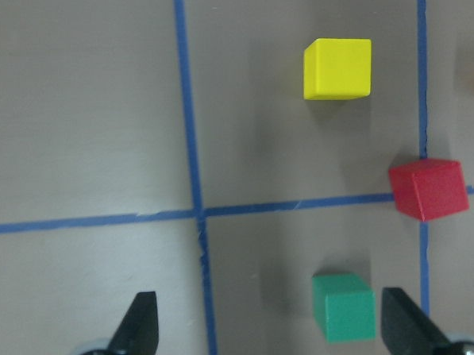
### How far should the fingers shift up or down, in the wrist frame, to be in line with the yellow block seen at (x=337, y=63)?
a. down by 129 mm
b. up by 129 mm
b.

### How far off is the green block seen at (x=344, y=299) from the fingertips in each gripper direction?
a. left by 87 mm, down by 91 mm and forward by 181 mm
b. right by 87 mm, down by 91 mm and forward by 181 mm
c. right by 87 mm, up by 91 mm and forward by 181 mm
d. left by 87 mm, up by 91 mm and forward by 181 mm
b.

### Forward distance along the tool axis, fingertips to the yellow block seen at (x=337, y=63)?
a. 181 mm
b. 95 mm
c. 50 mm
d. 26 mm
a.

### Relative to the hand, does the yellow block seen at (x=337, y=63) fall on the left or right?
a. right
b. left
a.

